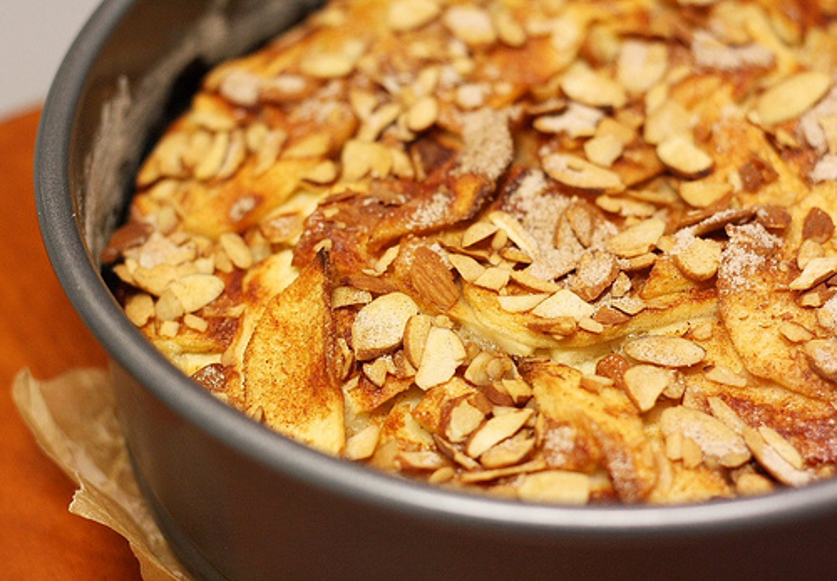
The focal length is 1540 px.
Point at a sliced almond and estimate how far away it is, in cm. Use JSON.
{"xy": [705, 434], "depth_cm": 33.5}
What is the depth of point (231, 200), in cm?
39.8
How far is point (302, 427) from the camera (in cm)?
34.3
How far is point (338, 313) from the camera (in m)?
0.36
